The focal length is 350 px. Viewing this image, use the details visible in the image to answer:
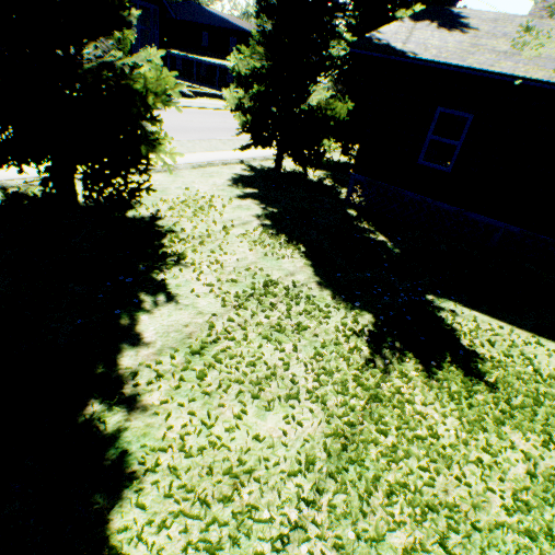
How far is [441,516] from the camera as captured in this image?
131 inches

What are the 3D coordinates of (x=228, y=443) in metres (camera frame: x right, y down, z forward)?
(-0.54, 1.83, 3.77)

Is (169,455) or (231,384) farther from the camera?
(231,384)

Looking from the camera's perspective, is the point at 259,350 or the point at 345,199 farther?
the point at 345,199

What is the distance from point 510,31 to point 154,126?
36.4 ft

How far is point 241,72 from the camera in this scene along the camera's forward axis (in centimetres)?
1234

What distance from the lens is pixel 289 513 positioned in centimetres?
322

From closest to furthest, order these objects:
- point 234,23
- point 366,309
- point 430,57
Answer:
point 366,309 → point 430,57 → point 234,23

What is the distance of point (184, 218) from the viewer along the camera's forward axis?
8.96m

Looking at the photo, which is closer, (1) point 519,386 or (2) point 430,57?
(1) point 519,386

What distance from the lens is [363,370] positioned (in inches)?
203

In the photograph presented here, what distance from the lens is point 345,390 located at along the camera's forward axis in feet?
15.4

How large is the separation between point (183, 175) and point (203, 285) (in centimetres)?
695

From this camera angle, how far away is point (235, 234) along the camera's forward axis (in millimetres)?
8647

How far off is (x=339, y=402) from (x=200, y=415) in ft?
5.79

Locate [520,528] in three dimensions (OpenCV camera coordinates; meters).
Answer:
(2.55, 2.63, 3.41)

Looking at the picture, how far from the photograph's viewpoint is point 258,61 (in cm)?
1255

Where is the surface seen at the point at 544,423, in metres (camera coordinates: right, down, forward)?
(3.80, 2.07, 4.69)

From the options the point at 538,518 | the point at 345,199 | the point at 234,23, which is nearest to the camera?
the point at 538,518

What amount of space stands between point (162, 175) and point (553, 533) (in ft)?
39.7

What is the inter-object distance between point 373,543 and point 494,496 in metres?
1.64

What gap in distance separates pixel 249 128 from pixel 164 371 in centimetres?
1063

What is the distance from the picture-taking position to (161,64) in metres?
8.68
